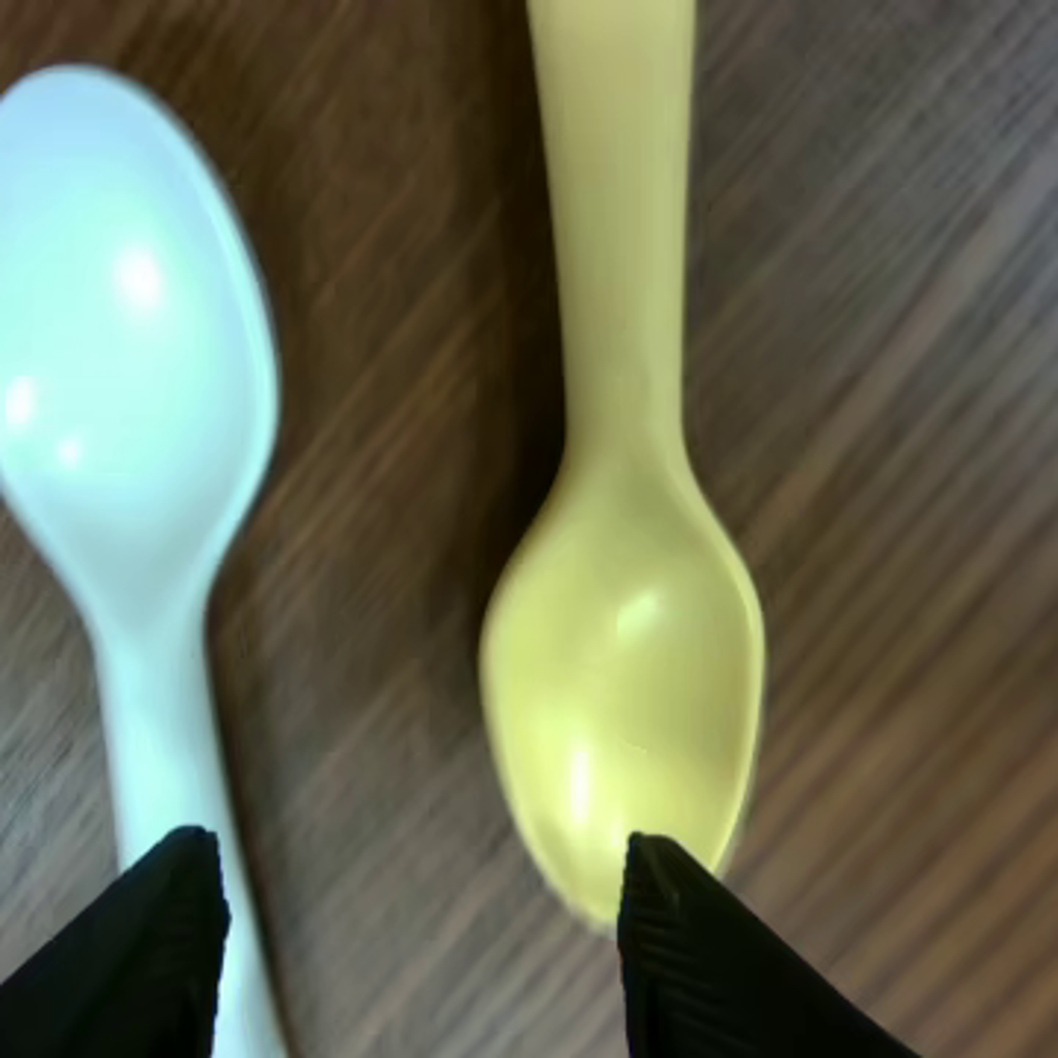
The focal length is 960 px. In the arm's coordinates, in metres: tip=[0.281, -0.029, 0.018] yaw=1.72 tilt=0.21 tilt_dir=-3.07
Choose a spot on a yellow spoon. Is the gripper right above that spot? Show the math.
Yellow spoon: at (630, 648)
Where the gripper would land: (416, 755)
Offset right in the picture ~ 0.024 m
Offset up in the picture ~ 0.019 m
Picture right, in the arm's axes = (cos(yaw), sin(yaw)) = (cos(1.72), sin(1.72)) = (-0.149, 0.989)
Picture up, in the arm's axes = (-sin(yaw), cos(yaw)) = (-0.989, -0.149)
Move = offset right * picture right + offset up * picture up = 0.024 * (-0.149, 0.989) + 0.019 * (-0.989, -0.149) = (-0.022, 0.021) m
New position = tip + move = (0.281, -0.029) + (-0.022, 0.021) = (0.259, -0.008) m
Distance to move = sqrt((-0.022)**2 + 0.021**2) = 0.030 m
Lined up (within 0.02 m)? 0.030 >= 0.02, so no
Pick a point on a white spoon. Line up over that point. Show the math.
White spoon: at (124, 351)
Where the gripper would land: (416, 755)
Offset right in the picture ~ -0.030 m
Offset up in the picture ~ 0.051 m
Picture right, in the arm's axes = (cos(yaw), sin(yaw)) = (cos(1.72), sin(1.72)) = (-0.149, 0.989)
Picture up, in the arm's axes = (-sin(yaw), cos(yaw)) = (-0.989, -0.149)
Move = offset right * picture right + offset up * picture up = -0.030 * (-0.149, 0.989) + 0.051 * (-0.989, -0.149) = (-0.046, -0.037) m
New position = tip + move = (0.281, -0.029) + (-0.046, -0.037) = (0.235, -0.066) m
Distance to move = sqrt((-0.046)**2 + (-0.037)**2) = 0.059 m
Lined up before the move (within 0.02 m)? 0.059 >= 0.02, so no
